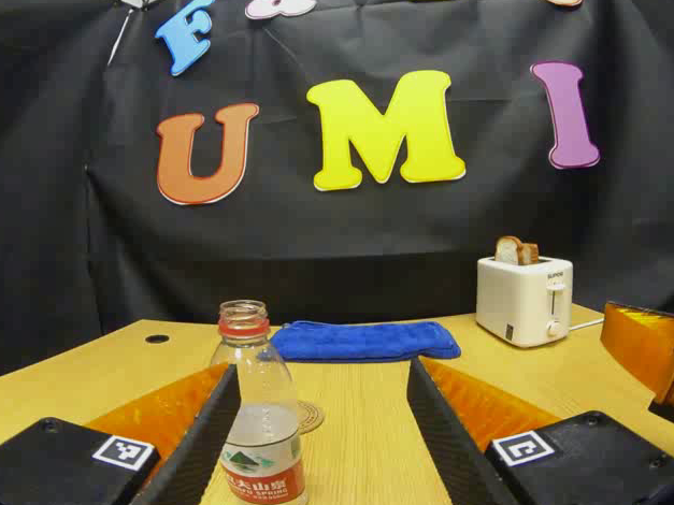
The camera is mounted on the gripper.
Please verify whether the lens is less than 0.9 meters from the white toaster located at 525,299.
yep
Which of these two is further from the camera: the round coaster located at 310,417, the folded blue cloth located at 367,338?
the folded blue cloth
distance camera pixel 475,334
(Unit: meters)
0.565 meters
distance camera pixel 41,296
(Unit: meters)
0.624 meters
